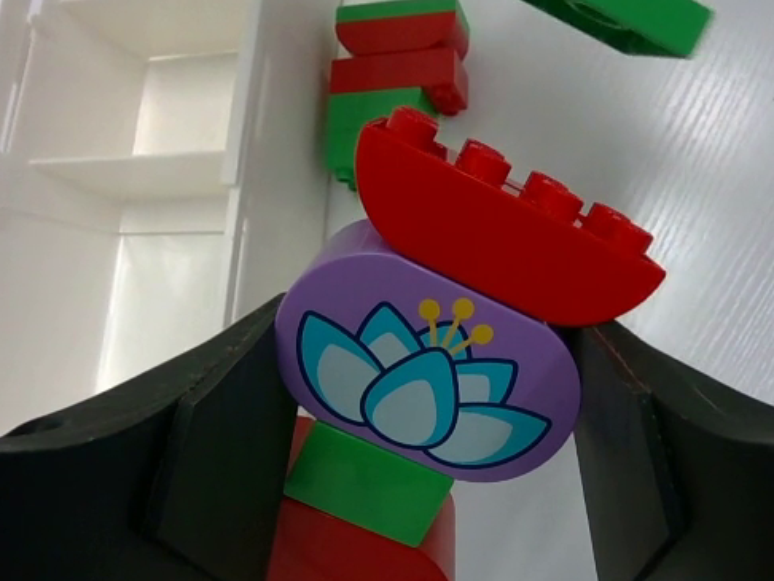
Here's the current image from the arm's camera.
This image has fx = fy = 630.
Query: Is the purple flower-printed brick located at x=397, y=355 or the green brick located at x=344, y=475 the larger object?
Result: The purple flower-printed brick
